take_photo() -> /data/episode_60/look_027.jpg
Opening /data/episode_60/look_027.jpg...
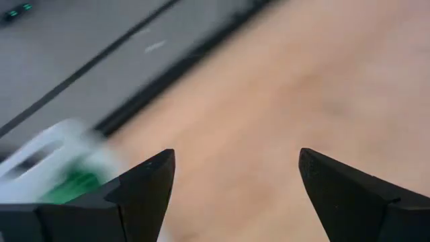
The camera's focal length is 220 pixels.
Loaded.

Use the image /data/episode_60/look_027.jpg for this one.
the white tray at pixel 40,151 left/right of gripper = left
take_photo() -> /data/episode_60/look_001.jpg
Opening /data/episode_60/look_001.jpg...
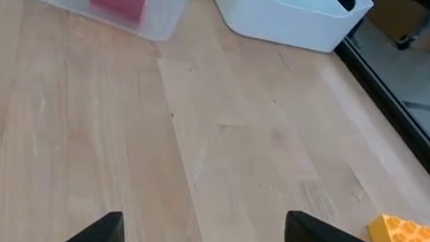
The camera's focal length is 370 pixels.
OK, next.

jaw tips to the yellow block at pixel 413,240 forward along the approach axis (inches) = 6.0
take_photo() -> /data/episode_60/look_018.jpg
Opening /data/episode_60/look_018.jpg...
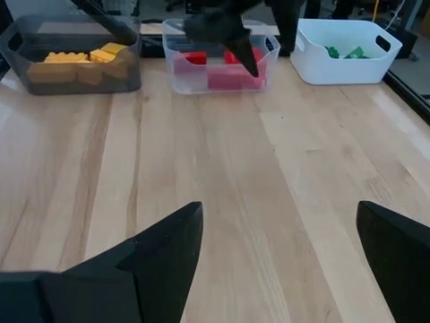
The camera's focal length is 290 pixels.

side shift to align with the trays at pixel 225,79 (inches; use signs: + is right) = -2.1
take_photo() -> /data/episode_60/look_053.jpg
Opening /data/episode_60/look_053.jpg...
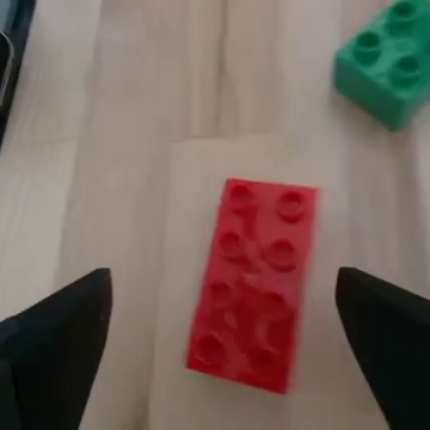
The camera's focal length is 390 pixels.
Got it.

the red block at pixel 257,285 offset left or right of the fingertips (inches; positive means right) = 0.4
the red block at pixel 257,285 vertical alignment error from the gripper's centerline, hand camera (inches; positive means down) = 0.1
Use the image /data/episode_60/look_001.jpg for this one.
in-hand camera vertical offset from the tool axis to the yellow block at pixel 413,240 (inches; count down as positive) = 4.0
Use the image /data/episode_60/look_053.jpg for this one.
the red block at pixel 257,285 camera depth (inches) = 4.5
